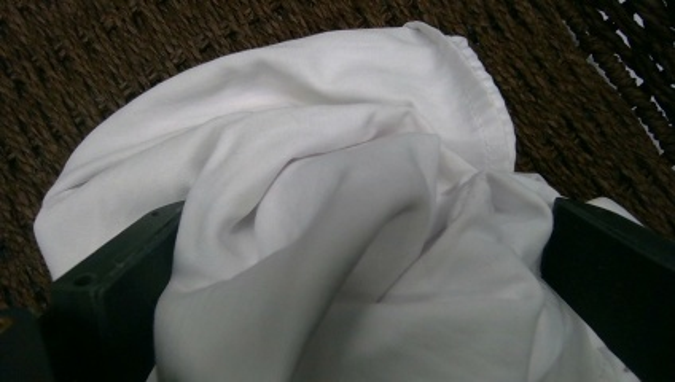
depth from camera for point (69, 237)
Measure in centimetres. 9.5
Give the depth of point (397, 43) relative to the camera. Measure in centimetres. 10.2
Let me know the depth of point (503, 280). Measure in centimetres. 6.9
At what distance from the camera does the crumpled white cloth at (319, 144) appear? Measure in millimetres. 89
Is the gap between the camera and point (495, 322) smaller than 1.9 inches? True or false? false
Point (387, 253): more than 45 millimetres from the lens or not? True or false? true
